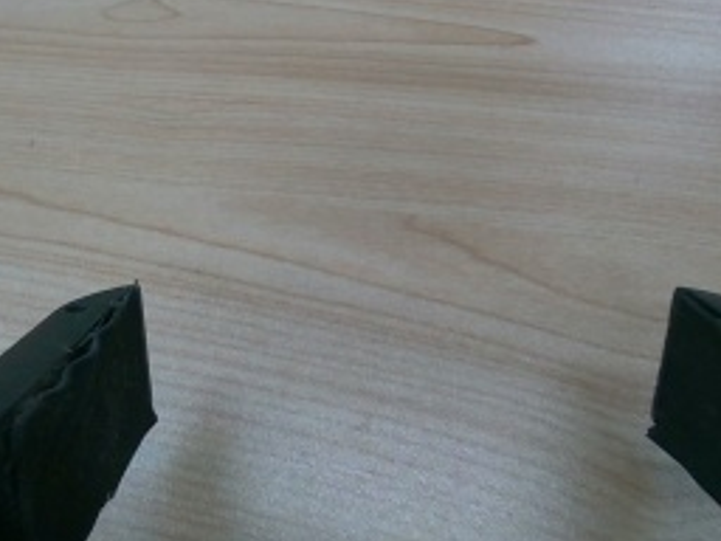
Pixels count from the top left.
Next, the distance between point column 161, row 128 and point column 330, row 187. I need it in cm.
Answer:
4.4
dist point column 353, row 7 to point column 511, row 226? I need it in cm.
Answer:
7.6
I need the actual distance from point column 280, row 156 to point column 198, row 125, not the on-screen one. I need it in cm.
Answer:
2.2
Check: point column 161, row 128 nearer than 40 cm to camera? Answer yes or no.
Answer:
Yes.
